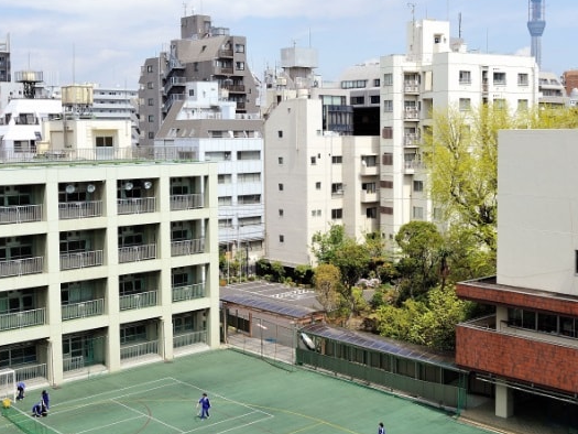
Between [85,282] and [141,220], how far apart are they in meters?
4.14

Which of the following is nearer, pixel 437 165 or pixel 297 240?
pixel 437 165

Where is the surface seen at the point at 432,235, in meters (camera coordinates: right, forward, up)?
(8.10, 50.88, -1.03)

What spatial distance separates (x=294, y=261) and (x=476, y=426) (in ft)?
126

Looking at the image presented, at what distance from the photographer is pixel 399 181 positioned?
238 feet

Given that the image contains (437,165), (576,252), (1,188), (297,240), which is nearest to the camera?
(576,252)

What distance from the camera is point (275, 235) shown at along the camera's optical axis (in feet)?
247

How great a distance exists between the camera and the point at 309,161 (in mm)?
72363

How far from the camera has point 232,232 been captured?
252 ft

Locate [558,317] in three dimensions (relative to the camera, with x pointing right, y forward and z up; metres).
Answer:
(10.34, 34.42, -3.86)

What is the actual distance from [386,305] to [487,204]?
8263 mm

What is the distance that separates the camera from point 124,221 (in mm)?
44548

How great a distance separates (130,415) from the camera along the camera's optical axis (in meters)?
38.0

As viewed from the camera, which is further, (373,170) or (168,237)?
(373,170)

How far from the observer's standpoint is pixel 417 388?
40031 millimetres

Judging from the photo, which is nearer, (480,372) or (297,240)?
(480,372)

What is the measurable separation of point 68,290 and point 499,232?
21039mm

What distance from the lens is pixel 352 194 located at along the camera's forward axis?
73656mm

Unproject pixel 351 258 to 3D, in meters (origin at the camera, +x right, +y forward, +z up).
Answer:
(3.98, 56.98, -2.62)

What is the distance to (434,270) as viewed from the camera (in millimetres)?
51206

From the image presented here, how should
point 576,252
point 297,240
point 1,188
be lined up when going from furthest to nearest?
point 297,240 → point 1,188 → point 576,252

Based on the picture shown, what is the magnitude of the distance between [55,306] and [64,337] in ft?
6.99

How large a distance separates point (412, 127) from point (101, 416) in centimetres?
4213
